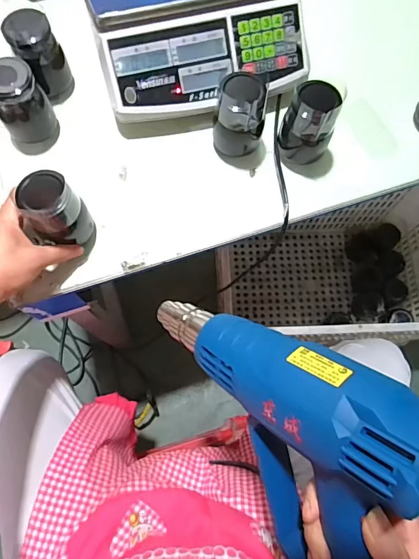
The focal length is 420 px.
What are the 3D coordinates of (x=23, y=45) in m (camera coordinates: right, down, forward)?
(-0.231, -0.292, 0.521)

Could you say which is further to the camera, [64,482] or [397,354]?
[397,354]

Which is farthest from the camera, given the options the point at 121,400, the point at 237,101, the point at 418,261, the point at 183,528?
the point at 418,261

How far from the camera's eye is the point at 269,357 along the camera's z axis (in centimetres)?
28.8

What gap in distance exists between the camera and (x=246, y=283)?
115.6cm

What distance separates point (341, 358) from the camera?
274mm

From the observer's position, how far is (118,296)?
3.287 feet

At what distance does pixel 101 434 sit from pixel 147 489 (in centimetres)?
12.6

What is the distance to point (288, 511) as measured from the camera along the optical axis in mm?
324

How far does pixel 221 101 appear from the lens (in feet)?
1.661

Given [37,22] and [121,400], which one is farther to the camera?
[121,400]

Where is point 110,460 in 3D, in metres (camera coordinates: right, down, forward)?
(-0.137, 0.251, 0.578)

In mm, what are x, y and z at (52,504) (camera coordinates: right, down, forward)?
(-187, 267, 497)

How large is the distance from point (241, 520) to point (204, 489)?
0.324 feet

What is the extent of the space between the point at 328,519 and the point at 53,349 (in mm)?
951

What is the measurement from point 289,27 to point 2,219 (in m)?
0.433

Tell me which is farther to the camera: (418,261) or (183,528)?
(418,261)

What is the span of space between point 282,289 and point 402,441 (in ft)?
3.083

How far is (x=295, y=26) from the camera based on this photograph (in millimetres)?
548

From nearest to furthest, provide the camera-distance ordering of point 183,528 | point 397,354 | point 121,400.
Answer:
point 183,528
point 397,354
point 121,400

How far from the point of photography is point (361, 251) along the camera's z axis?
117.2 centimetres

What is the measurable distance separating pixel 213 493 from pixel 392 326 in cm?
51.1

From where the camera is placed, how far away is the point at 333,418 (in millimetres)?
245
